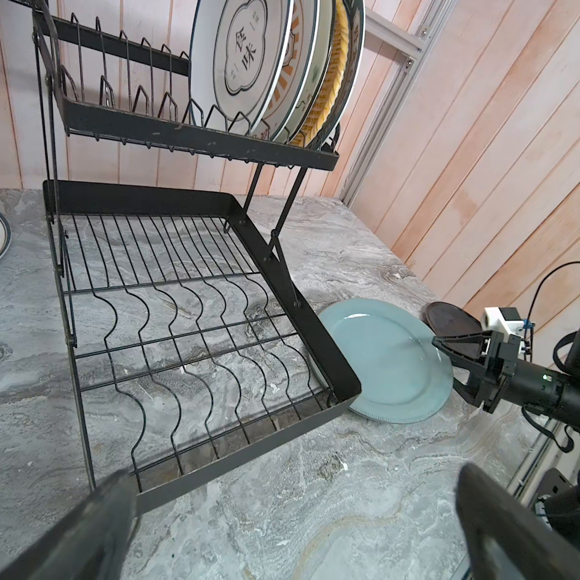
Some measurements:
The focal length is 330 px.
To place the dish rack seen at (202, 347) at the horizontal centre of the image, should we move it left or right? -> right
Does the gripper have to shift right to be in line with the yellow woven-look plate seen at (331, 85), which stays put? -> yep
Would the fingertips undershoot the yellow woven-look plate seen at (331, 85) if the gripper advanced 20 centimetres? -> yep
In the image, which vertical direction moves the gripper toward the yellow woven-look plate seen at (331, 85)? -> up
On the screen, which way vertically is the yellow woven-look plate seen at (331, 85) from the dish rack seen at (202, 347)? Up or down? -> up
